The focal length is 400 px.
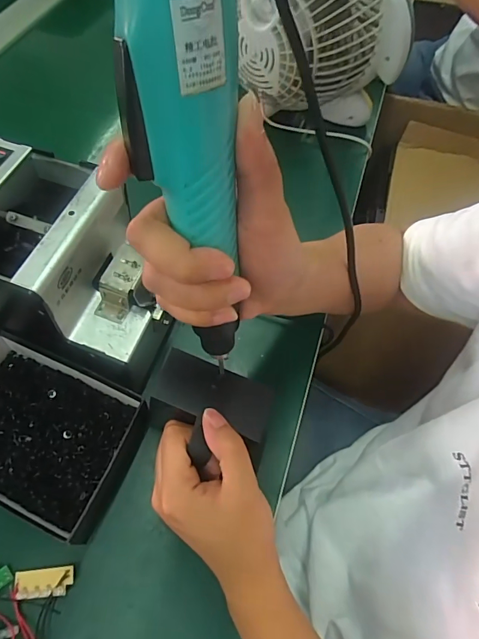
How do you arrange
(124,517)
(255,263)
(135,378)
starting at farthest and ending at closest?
(135,378) > (124,517) > (255,263)

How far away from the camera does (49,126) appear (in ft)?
2.067

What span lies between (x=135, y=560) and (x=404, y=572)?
18.9cm

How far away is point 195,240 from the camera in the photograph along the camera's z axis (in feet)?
0.602

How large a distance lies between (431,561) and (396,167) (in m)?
0.679

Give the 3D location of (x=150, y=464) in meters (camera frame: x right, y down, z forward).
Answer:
(-0.080, 0.123, 0.340)

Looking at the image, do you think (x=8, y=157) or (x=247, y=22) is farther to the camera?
(x=247, y=22)

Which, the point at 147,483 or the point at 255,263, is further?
the point at 147,483

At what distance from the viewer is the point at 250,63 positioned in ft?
1.633

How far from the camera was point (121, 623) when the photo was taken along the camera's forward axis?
0.288m

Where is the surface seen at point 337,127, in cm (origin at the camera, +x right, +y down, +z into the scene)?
(12.6, -26.4, 56.7)

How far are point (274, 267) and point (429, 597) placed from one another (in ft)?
0.735

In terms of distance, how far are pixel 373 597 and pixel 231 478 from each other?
6.48 inches

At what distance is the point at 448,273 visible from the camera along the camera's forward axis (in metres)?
0.347

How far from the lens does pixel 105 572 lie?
0.299 meters

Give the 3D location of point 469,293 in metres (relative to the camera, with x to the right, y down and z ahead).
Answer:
(0.171, -0.021, 0.343)

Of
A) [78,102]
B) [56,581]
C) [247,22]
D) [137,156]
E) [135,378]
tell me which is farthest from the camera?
[78,102]

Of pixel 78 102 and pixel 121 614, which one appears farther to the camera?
pixel 78 102

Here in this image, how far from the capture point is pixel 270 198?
0.182 metres

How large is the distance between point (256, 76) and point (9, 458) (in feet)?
1.689

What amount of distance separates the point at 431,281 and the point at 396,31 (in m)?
0.310

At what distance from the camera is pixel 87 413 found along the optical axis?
339mm

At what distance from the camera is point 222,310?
0.208m
